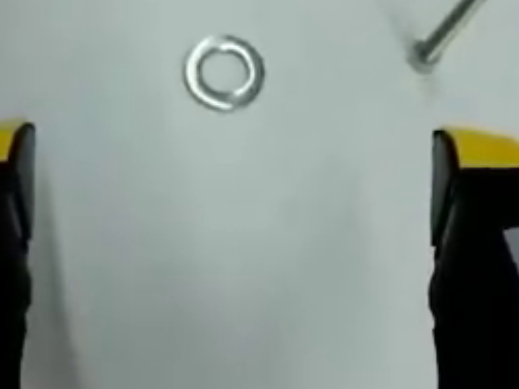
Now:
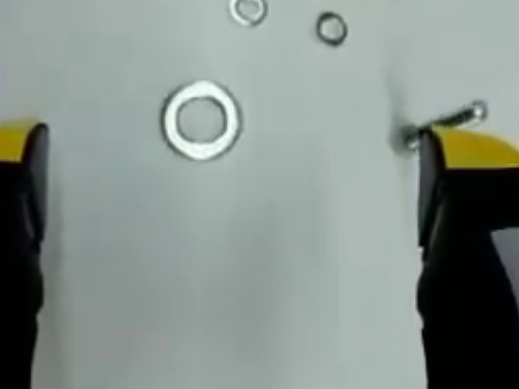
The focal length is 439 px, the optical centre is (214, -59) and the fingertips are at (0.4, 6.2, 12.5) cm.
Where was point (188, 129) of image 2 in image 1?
[212, 81]
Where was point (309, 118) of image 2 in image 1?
[323, 52]
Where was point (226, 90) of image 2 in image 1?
[240, 40]
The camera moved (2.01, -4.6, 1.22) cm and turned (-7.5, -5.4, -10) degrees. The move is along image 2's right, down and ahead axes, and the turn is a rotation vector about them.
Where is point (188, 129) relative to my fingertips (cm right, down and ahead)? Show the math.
In image 1: (212, 81)
Lens distortion: too large to triangulate
Estimated depth ≈ 18.4 cm
Right of the camera ≈ -1.2 cm
Down from the camera ≈ 8.4 cm
From the fingertips = (right, down, depth) - fingertips = (-1.2, 8.4, 18.4) - (0.4, 6.2, 12.5) = (-1.6, 2.2, 5.9) cm
Is that point where the fingertips would close? no
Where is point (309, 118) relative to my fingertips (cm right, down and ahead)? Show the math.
In image 1: (323, 52)
Lens distortion: too large to triangulate
Estimated depth ≈ 19.2 cm
Right of the camera ≈ 4.5 cm
Down from the camera ≈ 8.4 cm
From the fingertips = (right, down, depth) - fingertips = (4.5, 8.4, 19.2) - (0.4, 6.2, 12.5) = (4.1, 2.2, 6.7) cm
Is that point where the fingertips would close? no
